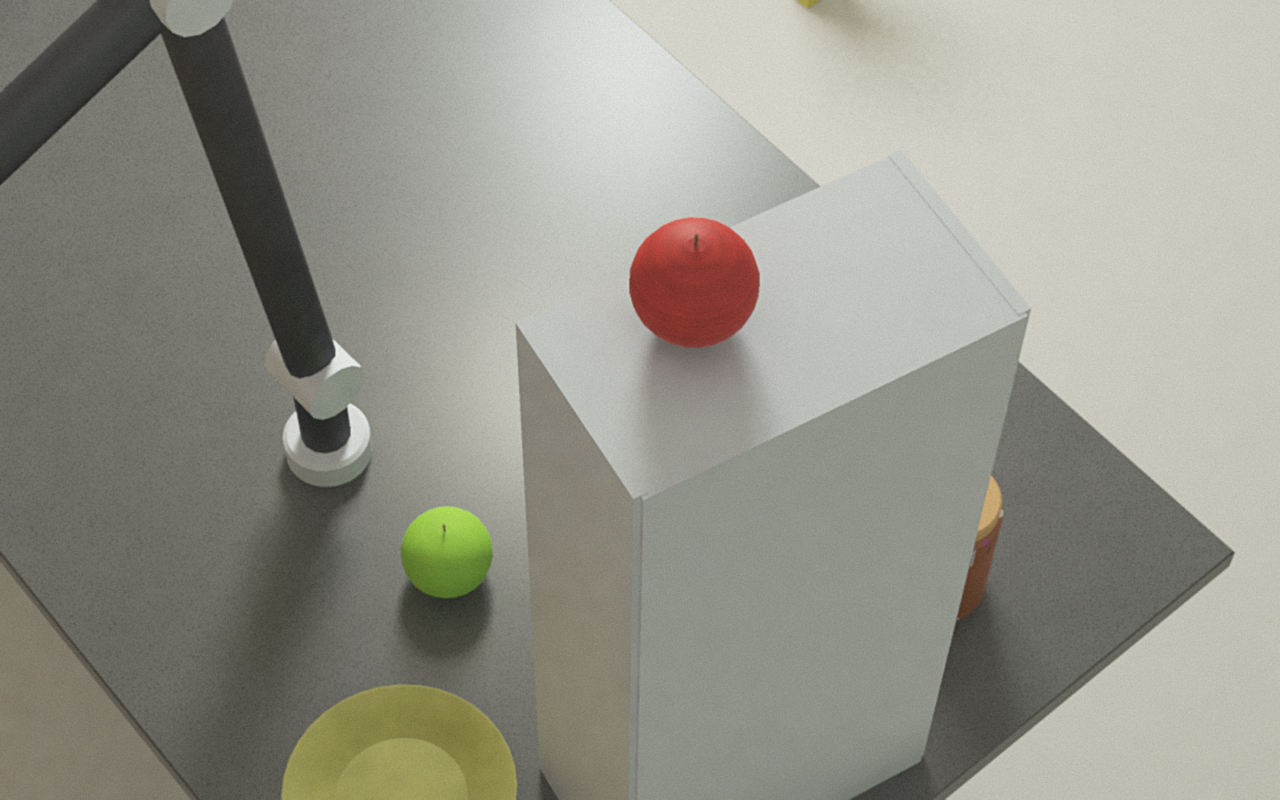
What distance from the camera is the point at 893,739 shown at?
203.5 cm

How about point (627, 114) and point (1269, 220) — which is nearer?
point (627, 114)

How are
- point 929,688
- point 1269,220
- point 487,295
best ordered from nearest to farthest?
point 929,688 → point 487,295 → point 1269,220

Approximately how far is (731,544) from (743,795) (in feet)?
1.38

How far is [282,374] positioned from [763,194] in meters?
0.58

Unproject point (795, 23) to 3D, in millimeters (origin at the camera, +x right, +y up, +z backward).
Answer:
(246, 595, -3815)

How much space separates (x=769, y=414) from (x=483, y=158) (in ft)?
3.39

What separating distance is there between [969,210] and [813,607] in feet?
6.39

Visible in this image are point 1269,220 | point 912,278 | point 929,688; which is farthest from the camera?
point 1269,220

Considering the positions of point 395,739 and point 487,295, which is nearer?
point 395,739

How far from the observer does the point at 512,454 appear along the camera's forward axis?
2287mm

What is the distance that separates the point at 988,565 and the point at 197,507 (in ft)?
2.40

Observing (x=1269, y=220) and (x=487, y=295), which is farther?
(x=1269, y=220)

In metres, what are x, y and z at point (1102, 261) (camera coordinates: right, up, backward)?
(0.681, 0.204, -3.553)

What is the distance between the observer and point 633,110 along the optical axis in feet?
8.31

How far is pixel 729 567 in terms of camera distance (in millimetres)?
1621

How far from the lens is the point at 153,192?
2.46 meters

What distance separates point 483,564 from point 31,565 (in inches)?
16.59

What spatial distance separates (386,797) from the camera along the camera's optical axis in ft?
6.83

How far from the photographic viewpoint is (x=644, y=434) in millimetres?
1514

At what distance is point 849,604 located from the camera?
5.814 ft

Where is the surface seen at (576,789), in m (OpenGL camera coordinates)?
(-0.053, -0.323, -2.002)

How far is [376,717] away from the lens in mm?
2116
